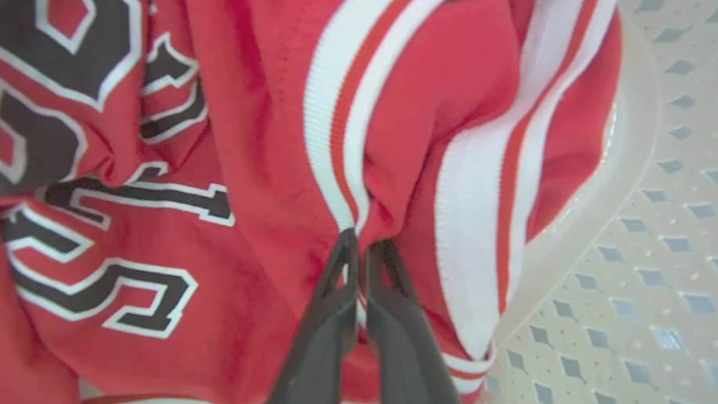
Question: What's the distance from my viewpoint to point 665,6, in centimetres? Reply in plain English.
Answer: In camera coordinates, point 665,6 has a depth of 15.3 cm.

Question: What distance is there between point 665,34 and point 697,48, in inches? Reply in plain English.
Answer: The estimated distance from point 697,48 to point 665,34 is 0.6 in.

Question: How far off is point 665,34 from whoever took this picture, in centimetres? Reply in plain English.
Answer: Point 665,34 has a depth from the camera of 15.7 cm.

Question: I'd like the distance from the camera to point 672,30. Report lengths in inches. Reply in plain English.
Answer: The distance between the lens and point 672,30 is 6.1 in.

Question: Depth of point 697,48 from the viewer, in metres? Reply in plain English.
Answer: From the lens, point 697,48 is about 0.158 m away.

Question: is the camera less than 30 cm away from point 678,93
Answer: yes

